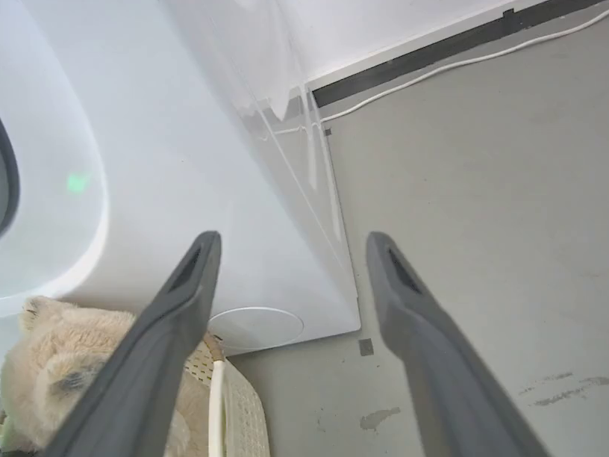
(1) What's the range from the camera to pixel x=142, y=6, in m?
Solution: around 0.160m
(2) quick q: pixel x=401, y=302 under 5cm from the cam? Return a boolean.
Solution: false
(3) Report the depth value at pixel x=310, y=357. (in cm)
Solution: around 47.6cm
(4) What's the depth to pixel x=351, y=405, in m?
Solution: around 0.428m
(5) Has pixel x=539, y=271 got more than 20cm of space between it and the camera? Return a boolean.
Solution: true
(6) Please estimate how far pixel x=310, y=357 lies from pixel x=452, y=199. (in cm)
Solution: around 30.3cm
